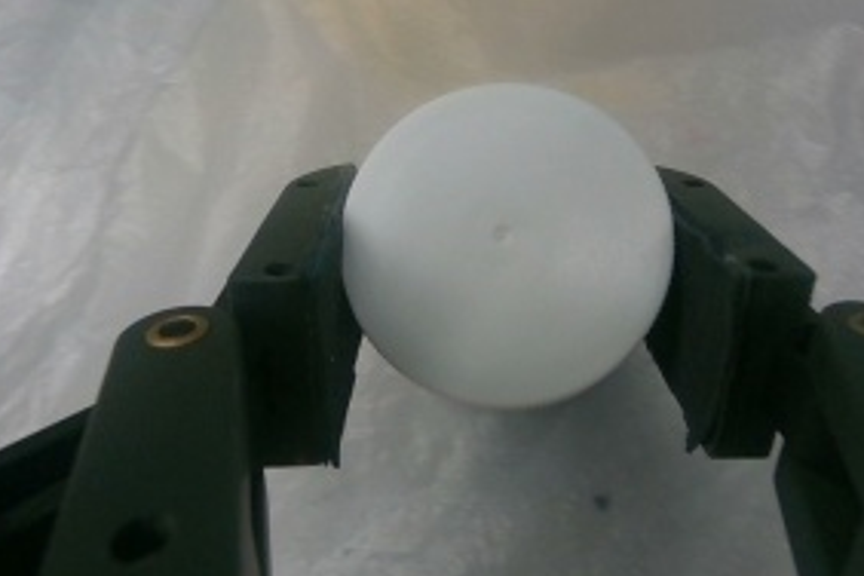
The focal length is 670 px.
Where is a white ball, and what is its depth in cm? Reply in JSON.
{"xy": [507, 246], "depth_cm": 8.2}
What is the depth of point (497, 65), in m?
0.177
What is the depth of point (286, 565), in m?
0.127
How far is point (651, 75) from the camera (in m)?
0.161
